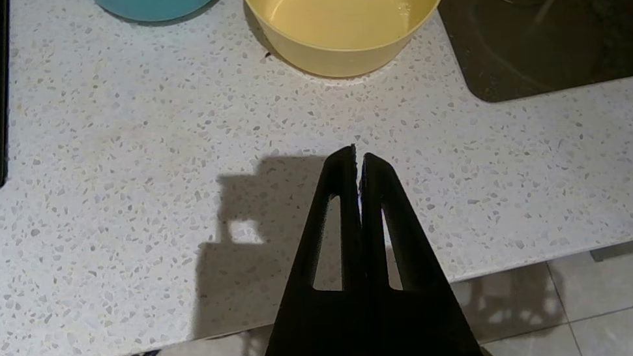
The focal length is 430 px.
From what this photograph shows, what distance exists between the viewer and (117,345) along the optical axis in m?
0.225

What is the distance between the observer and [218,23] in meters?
0.287

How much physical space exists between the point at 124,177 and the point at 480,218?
0.212 metres

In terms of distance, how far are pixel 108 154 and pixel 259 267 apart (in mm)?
115

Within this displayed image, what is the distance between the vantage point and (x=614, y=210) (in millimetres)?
254

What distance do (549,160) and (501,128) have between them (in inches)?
1.37

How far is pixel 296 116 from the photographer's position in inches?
10.42

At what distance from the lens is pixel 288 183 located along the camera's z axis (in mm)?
253

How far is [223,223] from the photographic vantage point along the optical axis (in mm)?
247

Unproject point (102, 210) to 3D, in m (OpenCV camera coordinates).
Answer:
(-0.125, 0.019, 0.245)

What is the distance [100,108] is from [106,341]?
13.9 cm

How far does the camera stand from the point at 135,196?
0.815ft

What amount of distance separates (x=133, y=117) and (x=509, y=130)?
234 millimetres

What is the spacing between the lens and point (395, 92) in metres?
0.270

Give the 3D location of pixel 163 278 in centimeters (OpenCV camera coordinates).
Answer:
(-8.6, 5.7, 23.6)

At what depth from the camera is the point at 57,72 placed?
270mm

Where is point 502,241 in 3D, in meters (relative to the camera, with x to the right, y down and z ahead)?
(0.107, 0.037, 0.245)

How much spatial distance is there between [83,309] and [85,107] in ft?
0.400
